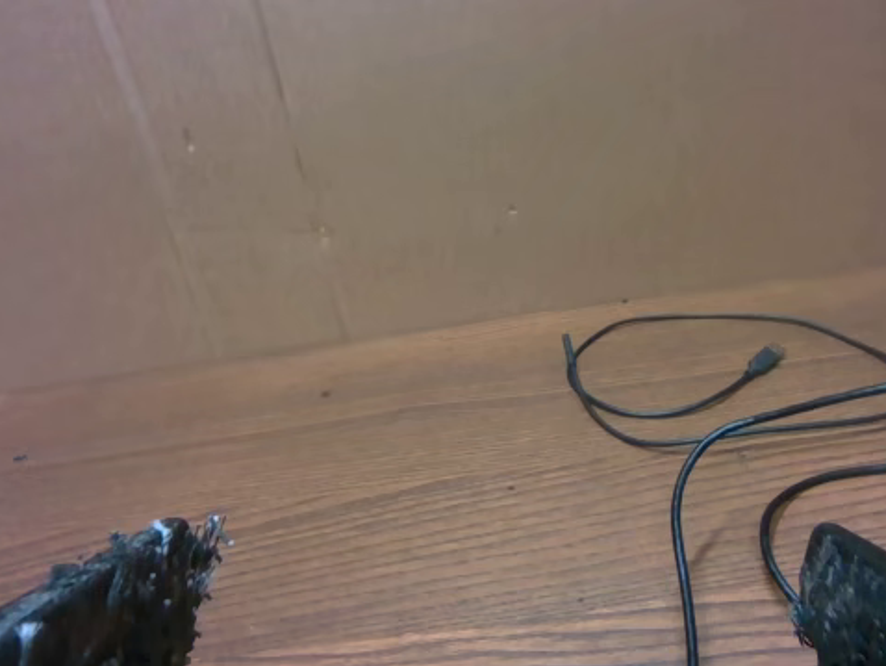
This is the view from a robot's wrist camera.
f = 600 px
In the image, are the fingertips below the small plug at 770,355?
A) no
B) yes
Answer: B)
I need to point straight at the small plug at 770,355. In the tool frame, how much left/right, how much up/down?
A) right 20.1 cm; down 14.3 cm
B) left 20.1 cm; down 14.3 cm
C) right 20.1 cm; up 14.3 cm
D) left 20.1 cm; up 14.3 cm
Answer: A)
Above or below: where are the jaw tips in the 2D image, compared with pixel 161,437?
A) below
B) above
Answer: A)
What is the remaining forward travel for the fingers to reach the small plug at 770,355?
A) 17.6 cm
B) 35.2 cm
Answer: B)
